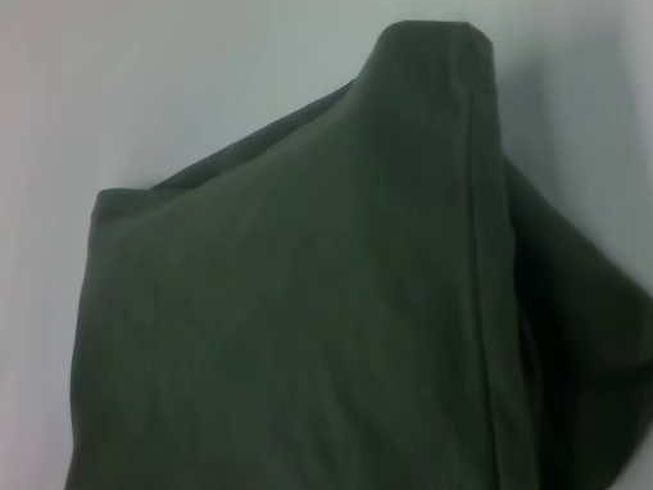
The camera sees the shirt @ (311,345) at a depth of 27 cm.
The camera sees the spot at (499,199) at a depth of 23 cm.
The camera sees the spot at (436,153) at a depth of 24 cm.
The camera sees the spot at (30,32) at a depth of 64 cm.
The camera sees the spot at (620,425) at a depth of 24 cm.
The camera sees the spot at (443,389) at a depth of 23 cm.
